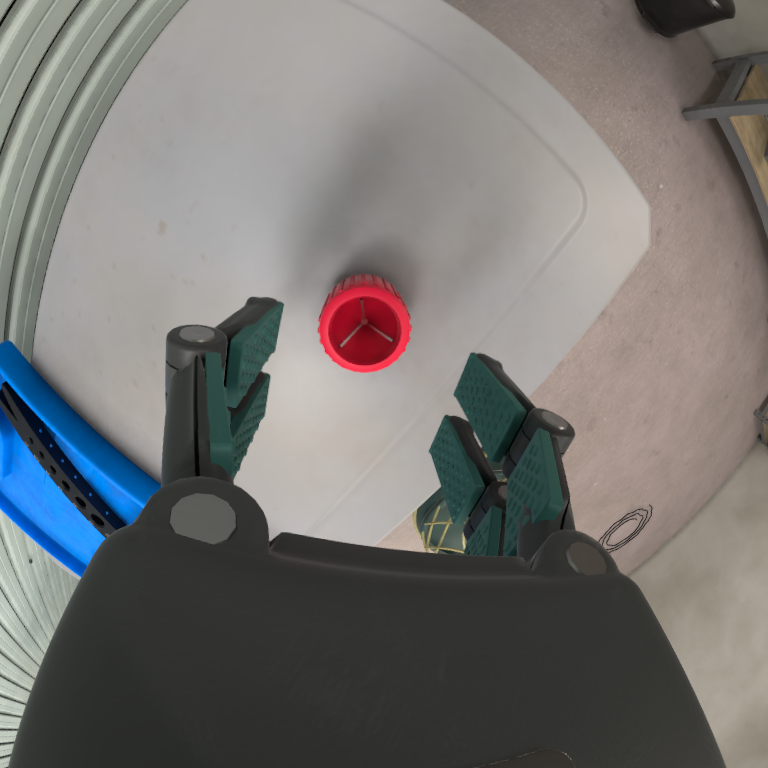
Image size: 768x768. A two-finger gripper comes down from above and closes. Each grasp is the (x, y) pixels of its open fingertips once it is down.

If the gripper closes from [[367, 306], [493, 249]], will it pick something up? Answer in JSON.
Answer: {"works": false, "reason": "finger_hits_object"}

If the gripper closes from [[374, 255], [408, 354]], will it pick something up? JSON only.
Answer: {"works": true}

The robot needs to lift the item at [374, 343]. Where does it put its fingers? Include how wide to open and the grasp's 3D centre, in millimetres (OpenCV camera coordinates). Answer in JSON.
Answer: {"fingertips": [[307, 320], [422, 312]], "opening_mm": 74, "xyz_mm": [-12, -43, 220]}

